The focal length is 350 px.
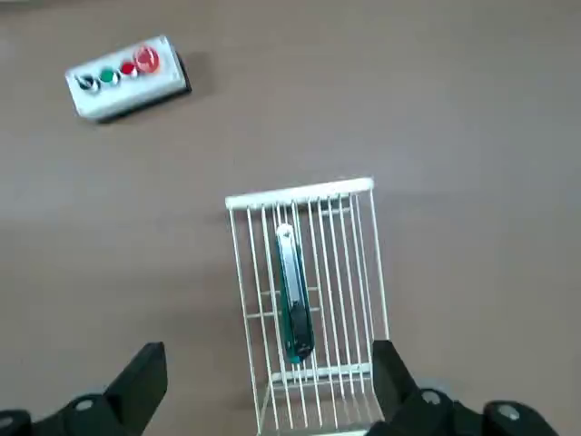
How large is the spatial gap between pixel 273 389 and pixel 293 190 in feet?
1.214

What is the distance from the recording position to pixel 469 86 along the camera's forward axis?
0.575m

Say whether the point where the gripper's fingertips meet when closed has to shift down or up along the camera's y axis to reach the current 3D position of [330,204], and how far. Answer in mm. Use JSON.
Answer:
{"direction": "up", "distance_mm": 79}

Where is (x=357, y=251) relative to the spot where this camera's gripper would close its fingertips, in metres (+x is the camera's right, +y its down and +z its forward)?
(0.117, -0.002, 0.427)

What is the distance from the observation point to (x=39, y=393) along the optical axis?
2.011 feet

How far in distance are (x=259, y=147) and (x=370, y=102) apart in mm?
200

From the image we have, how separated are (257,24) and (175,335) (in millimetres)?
547

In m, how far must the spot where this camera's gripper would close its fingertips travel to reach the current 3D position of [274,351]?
0.469

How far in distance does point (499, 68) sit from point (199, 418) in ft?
2.546

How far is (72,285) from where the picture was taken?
1.993ft

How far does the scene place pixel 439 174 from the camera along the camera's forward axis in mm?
579

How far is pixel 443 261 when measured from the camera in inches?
22.88

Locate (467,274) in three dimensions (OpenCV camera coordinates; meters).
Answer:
(0.292, 0.091, 0.580)

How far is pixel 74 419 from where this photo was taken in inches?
3.60

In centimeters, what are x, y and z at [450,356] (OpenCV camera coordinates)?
(26.6, 22.9, 58.3)

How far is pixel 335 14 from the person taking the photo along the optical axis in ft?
1.912

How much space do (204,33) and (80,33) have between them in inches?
8.55

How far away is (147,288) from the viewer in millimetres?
602

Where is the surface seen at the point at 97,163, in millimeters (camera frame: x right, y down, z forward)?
(-335, -96, 603)

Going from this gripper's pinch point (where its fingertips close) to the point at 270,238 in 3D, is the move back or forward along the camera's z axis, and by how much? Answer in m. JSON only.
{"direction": "forward", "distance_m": 0.433}

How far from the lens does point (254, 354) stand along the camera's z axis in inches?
23.48

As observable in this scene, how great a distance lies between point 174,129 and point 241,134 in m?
0.116
